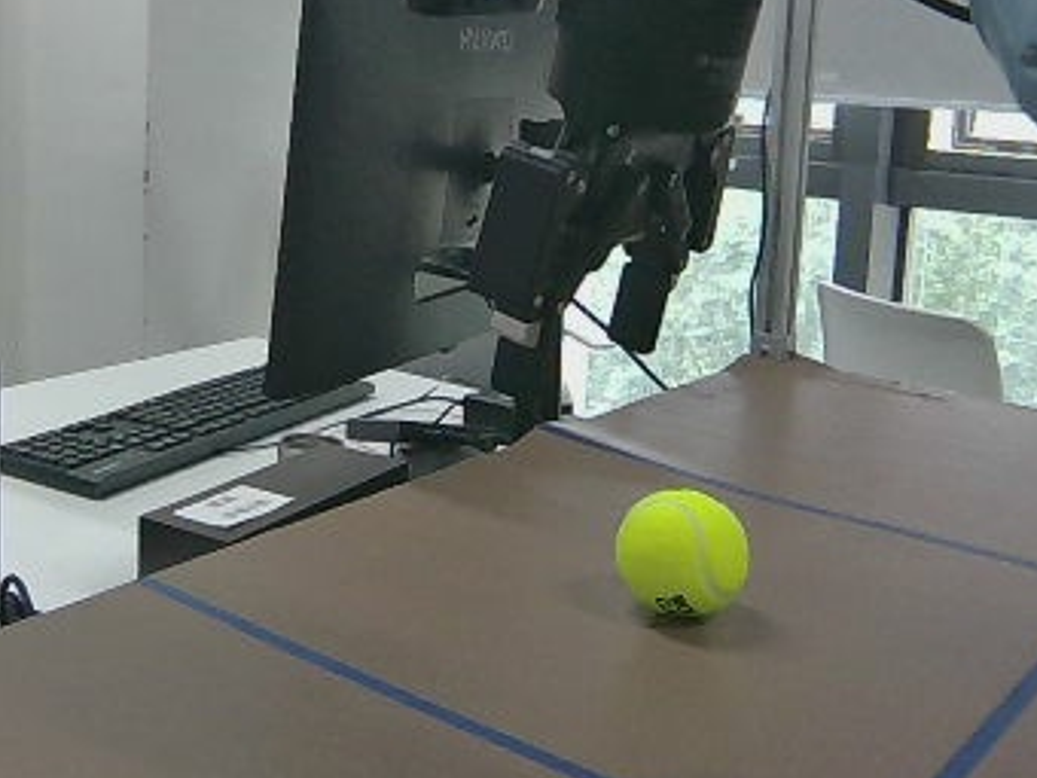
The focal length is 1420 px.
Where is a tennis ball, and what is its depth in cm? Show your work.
Position in the image: (681, 541)
Endpoints: (617, 553), (748, 553)
Span in the image = 748 - 617 = 131 px
Real span ≈ 6.8 cm
Depth = focal length * real span / span in the image = 1420 * 6.8 / 131 = 73.7 cm
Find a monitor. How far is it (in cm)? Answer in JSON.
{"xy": [410, 99], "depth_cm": 111.3}
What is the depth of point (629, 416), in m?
1.127
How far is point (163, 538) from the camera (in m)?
0.967
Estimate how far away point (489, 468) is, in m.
0.985
